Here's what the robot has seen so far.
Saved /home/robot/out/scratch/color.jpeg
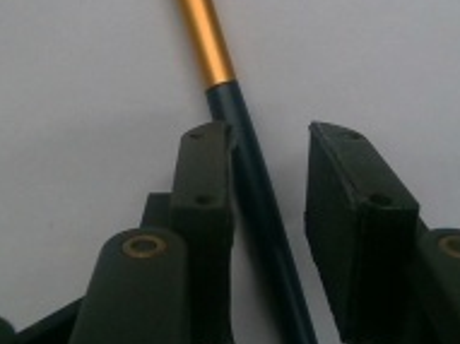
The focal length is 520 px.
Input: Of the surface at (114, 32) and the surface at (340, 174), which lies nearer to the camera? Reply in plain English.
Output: The surface at (340, 174), I think.
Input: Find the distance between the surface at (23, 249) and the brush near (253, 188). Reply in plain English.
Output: Somewhere around 5.1 cm.
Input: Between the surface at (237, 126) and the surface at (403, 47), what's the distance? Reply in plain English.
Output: It's about 4.4 cm.
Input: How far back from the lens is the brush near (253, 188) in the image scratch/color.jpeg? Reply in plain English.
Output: About 10.7 cm.
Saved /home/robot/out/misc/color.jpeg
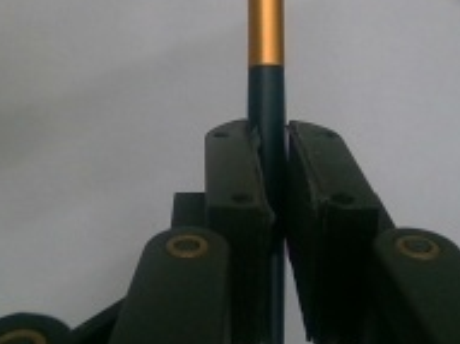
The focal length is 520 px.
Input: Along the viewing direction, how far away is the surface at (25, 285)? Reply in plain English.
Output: The surface at (25, 285) sits about 13.9 cm away.
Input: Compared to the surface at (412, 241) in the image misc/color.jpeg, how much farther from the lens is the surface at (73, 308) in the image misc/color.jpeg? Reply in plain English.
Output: The surface at (73, 308) in the image misc/color.jpeg sits 6.5 cm further back.
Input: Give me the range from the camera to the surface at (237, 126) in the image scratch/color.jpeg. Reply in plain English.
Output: The camera is 11.2 cm from the surface at (237, 126) in the image scratch/color.jpeg.
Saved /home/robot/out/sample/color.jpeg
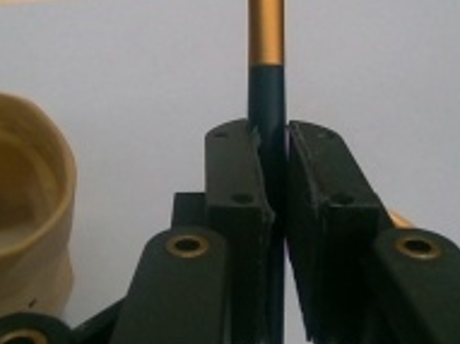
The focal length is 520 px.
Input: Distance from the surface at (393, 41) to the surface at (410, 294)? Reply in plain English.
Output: Looks like 34.9 cm.
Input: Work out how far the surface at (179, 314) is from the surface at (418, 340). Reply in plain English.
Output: Around 2.8 cm, point to point.
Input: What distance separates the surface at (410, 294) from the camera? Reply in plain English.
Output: Roughly 6.5 cm from the viewpoint.
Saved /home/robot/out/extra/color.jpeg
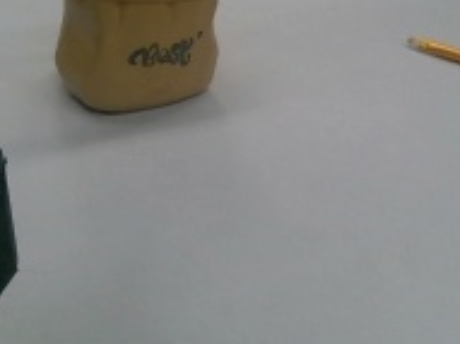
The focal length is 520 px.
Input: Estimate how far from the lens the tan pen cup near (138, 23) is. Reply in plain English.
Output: Roughly 23.3 cm from the viewpoint.
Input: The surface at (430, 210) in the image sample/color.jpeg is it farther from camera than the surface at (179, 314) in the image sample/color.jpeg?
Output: Yes
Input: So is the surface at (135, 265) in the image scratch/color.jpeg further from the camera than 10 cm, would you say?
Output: No
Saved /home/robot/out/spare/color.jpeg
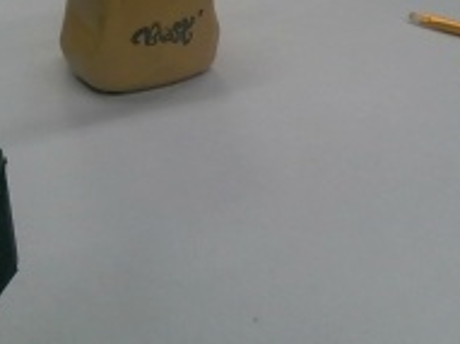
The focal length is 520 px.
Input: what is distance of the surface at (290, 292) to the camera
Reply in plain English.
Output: Estimated at 18.2 cm.
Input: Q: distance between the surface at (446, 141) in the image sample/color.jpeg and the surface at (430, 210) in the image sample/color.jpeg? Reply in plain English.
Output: roughly 6.1 cm
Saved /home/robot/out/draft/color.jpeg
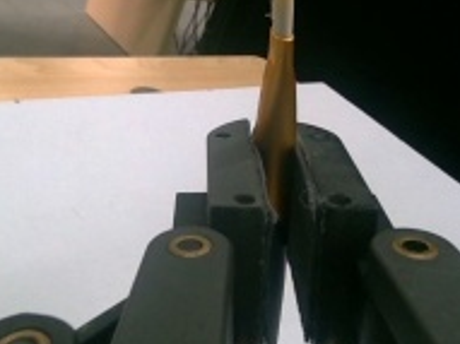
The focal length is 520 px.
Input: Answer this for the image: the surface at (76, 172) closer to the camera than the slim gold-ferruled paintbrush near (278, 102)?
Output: No
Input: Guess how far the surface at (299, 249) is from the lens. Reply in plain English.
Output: It's 9.1 cm away.
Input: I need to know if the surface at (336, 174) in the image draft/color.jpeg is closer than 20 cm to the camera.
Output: Yes
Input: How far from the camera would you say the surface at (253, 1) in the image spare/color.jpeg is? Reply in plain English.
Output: It's about 37.3 cm away.
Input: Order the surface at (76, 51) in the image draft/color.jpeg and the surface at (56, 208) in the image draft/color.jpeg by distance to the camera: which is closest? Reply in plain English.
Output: The closer one is the surface at (56, 208) in the image draft/color.jpeg.
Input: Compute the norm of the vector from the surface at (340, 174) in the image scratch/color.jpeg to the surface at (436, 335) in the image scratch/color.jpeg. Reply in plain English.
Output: roughly 2.6 cm
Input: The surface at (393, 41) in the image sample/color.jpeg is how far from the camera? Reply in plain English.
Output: 38.1 cm, roughly.
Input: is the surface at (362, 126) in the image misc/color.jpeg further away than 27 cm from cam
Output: No
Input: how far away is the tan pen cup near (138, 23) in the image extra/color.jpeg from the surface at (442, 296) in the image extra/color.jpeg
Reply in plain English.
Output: ~16.9 cm
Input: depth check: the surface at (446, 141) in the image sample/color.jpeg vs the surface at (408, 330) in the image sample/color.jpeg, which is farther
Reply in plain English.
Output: That's the surface at (446, 141) in the image sample/color.jpeg.
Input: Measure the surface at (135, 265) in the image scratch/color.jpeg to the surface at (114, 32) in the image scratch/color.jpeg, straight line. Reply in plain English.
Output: That's roughly 6.7 cm.
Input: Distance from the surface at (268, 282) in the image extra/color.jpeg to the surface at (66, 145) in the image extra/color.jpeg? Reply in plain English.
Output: Estimated: 11.6 cm.
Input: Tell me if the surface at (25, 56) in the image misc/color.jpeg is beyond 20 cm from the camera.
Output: No
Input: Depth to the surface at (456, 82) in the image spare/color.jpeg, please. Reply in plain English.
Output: 29.9 cm.
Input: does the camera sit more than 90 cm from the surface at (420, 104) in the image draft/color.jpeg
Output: Yes
